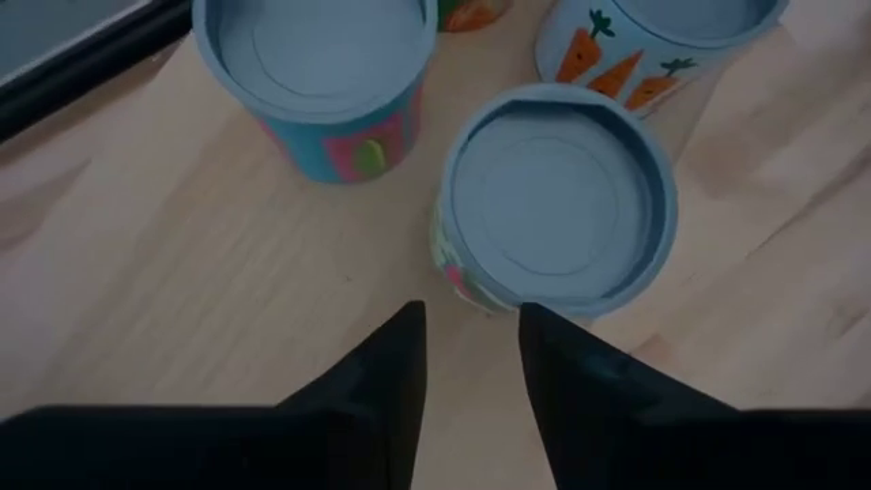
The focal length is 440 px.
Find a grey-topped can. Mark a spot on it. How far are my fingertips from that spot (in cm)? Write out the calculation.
Where the fingertips would meet: pixel (479, 325), depth: about 11.0 cm
Grey-topped can: pixel (558, 198), depth: about 11.5 cm
Forward = object depth - fingertip depth = 11.5 - 11.0 = 0.5 cm
Right of the fingertips: about 2.1 cm
Down from the fingertips: about -3.2 cm
Straight-line distance = sqrt(forward^2 + right^2 + down^2) = sqrt(0.5^2 + 2.1^2 + (-3.2)^2) = 3.9 cm
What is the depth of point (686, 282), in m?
0.331
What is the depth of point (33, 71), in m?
0.290
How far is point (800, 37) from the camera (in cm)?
36.9
